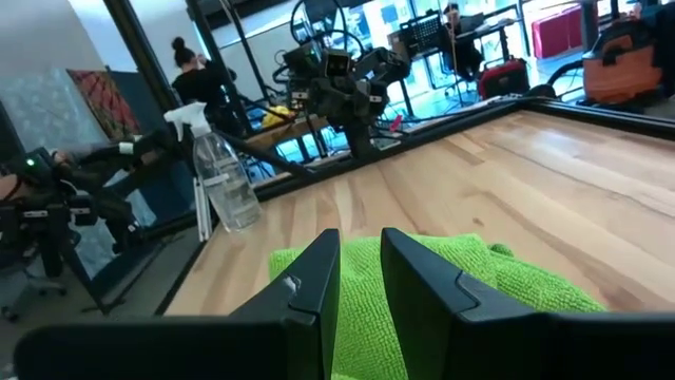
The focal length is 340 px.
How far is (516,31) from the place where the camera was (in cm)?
417.0

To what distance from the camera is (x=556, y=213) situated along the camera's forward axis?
1.266 feet

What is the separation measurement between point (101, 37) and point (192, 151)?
7.690 feet

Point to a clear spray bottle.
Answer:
[220, 181]

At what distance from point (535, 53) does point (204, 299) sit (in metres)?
4.893

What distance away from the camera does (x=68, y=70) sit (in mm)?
2185

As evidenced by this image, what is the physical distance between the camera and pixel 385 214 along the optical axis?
1.740ft

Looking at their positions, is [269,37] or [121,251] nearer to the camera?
[121,251]

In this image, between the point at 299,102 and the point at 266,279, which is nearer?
the point at 266,279

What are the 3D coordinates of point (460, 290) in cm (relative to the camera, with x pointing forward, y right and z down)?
(6.7, 2.4, 2.0)

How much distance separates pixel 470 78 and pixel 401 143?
3995 mm

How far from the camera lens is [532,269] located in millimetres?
164

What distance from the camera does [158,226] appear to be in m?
0.845

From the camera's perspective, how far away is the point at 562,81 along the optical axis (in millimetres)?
3141

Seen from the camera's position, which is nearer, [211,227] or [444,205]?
[444,205]

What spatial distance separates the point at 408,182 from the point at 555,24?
458.0 cm

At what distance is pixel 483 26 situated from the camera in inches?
163.18

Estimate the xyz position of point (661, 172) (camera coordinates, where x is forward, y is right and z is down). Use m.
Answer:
(0.387, 0.371, -0.019)
